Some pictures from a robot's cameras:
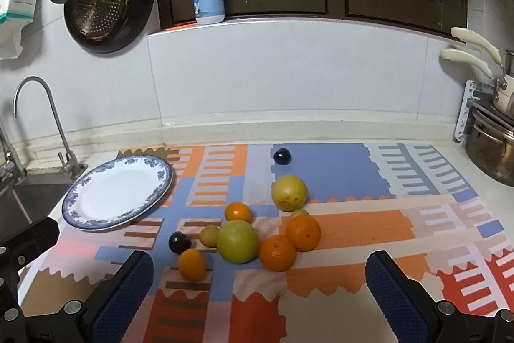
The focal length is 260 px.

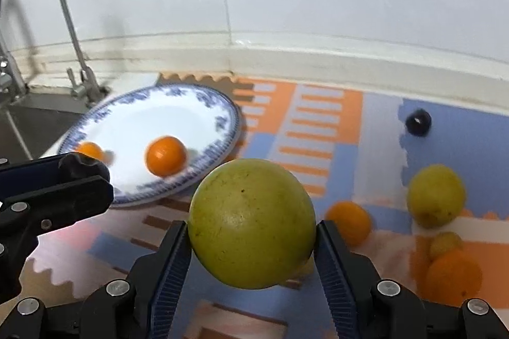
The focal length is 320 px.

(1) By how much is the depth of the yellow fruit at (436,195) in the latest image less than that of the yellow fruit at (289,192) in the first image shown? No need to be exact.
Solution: 13 centimeters
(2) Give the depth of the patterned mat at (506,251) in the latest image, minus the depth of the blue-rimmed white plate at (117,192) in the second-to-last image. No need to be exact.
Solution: -22 centimeters
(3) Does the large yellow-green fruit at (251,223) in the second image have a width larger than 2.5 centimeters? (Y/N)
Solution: Y
